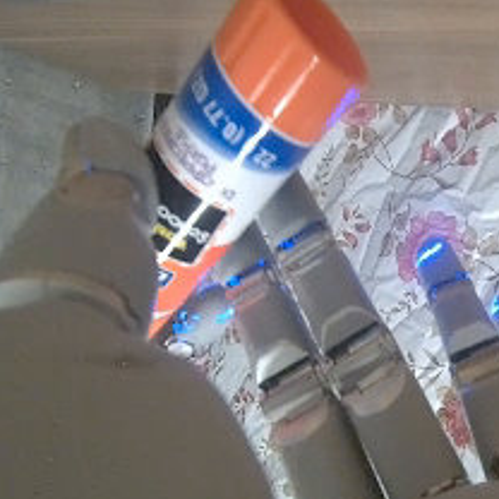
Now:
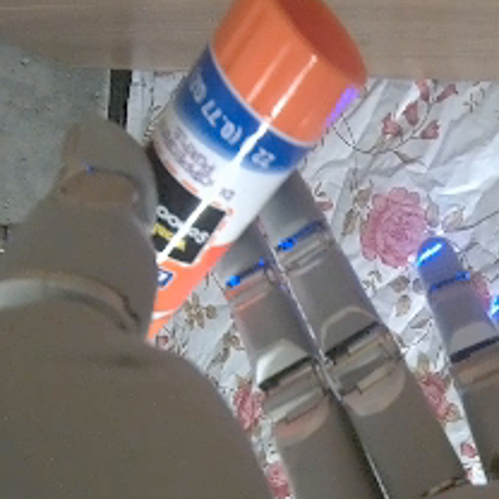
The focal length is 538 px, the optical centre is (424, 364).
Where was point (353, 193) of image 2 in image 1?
[392, 216]
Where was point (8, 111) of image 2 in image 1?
[59, 133]
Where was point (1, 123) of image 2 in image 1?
[52, 144]
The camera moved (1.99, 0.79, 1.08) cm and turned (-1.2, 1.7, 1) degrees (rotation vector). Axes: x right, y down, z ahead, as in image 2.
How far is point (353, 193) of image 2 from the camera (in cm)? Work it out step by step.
Same point in image 1: (392, 216)
Lens distortion: small, but non-square pixels can throw off triangulation
Depth by eye ≈ 60.2 cm
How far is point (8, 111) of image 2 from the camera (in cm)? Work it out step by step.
Same point in image 1: (59, 133)
Lens distortion: small, but non-square pixels can throw off triangulation
Depth by eye ≈ 75.5 cm
